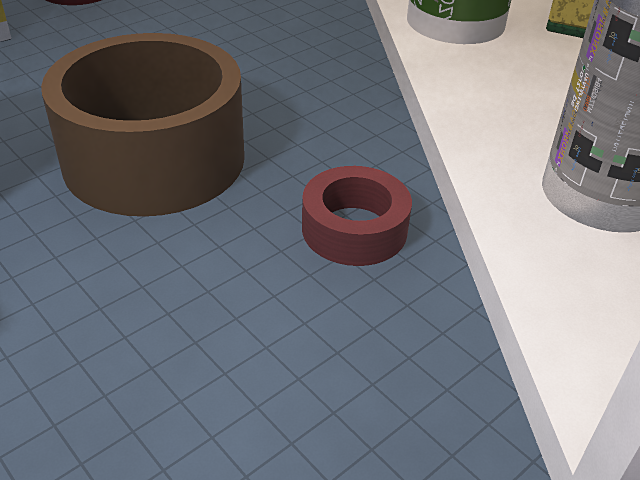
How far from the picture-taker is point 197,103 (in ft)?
1.31

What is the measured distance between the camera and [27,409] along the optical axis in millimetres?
268

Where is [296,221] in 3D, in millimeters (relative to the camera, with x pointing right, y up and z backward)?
(-11, 9, -352)

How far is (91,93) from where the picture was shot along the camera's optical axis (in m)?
0.38

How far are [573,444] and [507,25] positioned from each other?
31.6 cm

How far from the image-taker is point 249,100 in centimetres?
43.2

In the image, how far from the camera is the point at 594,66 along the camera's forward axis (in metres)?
0.29

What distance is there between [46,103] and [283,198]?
0.12m

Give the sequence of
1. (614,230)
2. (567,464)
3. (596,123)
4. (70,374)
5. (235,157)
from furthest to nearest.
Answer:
(235,157)
(614,230)
(596,123)
(70,374)
(567,464)

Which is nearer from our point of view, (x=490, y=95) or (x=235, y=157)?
(x=235, y=157)

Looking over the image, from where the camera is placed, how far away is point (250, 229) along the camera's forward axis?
34.6 centimetres

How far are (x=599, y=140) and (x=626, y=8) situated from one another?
0.06m

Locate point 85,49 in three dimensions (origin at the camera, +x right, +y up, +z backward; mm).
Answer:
(-119, 97, -372)

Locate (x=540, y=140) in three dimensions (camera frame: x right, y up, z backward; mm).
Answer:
(114, 52, -380)

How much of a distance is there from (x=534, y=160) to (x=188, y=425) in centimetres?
21.3

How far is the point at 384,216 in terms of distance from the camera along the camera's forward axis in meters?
0.33

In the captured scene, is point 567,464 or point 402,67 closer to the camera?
point 567,464

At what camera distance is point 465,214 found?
1.093ft

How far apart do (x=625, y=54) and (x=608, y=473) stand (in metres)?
0.16

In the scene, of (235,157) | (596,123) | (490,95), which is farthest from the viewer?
(490,95)

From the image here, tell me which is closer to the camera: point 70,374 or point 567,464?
point 567,464

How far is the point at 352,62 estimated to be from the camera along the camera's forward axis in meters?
0.47

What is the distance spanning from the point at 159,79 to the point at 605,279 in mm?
248
